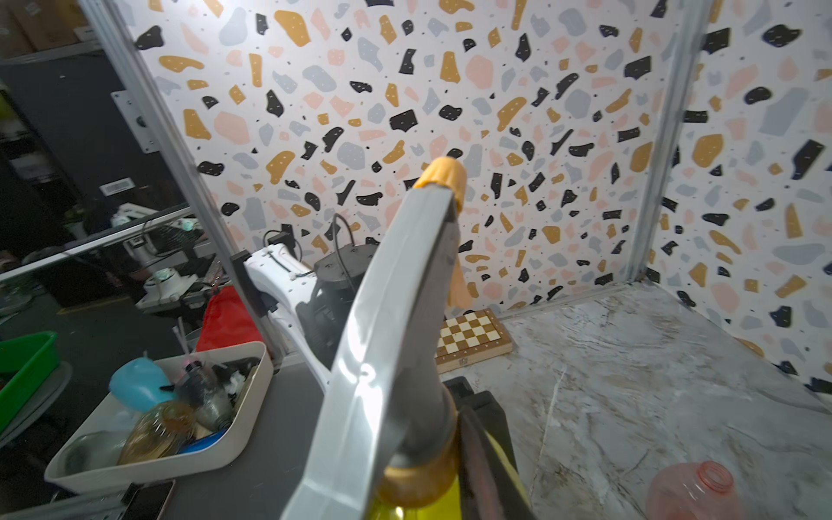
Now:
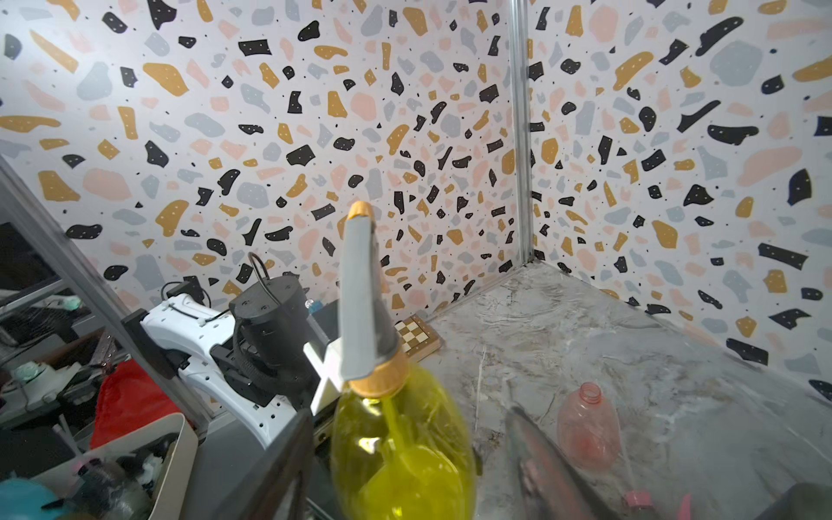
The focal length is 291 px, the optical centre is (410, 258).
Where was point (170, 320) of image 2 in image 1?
[267, 266]
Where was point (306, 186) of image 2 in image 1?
[403, 154]
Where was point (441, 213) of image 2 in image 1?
[541, 205]
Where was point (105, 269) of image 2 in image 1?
[223, 204]
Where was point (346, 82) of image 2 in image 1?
[466, 42]
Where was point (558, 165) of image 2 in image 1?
[715, 171]
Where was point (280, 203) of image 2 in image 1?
[375, 167]
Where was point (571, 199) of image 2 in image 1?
[723, 217]
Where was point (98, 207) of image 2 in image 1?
[223, 148]
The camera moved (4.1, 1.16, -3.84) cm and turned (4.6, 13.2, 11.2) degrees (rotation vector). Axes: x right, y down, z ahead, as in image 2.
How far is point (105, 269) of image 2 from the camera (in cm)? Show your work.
In image 1: (223, 204)
Lens distortion: small
With the camera's turn undone = (223, 204) rotated by (-4.6, -13.2, -11.2) degrees = (105, 271)
Shift in y = 271 - 269 = 2 px, too small to triangulate
Depth ≈ 55.2 cm
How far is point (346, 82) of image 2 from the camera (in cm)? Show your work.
In image 1: (466, 42)
Lens distortion: small, but non-square pixels can throw off triangulation
Depth ≈ 63.1 cm
